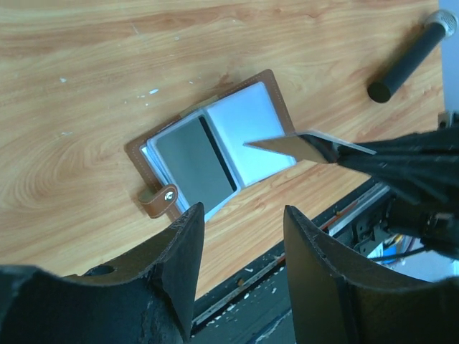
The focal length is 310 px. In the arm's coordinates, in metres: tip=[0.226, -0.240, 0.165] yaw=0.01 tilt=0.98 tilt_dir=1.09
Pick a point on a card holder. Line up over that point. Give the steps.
Card holder: pixel (157, 197)
Going straight down, the gripper lands at: (142, 184)
Offset right in the picture ≈ 0.006 m
Offset up in the picture ≈ -0.010 m
Picture right, in the arm's axes = (cos(yaw), sin(yaw)) = (cos(0.01), sin(0.01)) = (1.000, 0.010)
Picture up, in the arm's axes = (-sin(yaw), cos(yaw)) = (-0.010, 1.000)
Move = offset right × picture right + offset up × picture up = 0.006 × (1.000, 0.010) + (-0.010) × (-0.010, 1.000) = (0.006, -0.010) m
Goal = tip + move = (0.226, -0.240) + (0.006, -0.010) = (0.232, -0.250) m
Length of the move = √(0.006² + (-0.010)²) = 0.012 m
Already lined up (within 0.02 m)? 0.012 < 0.02, so yes
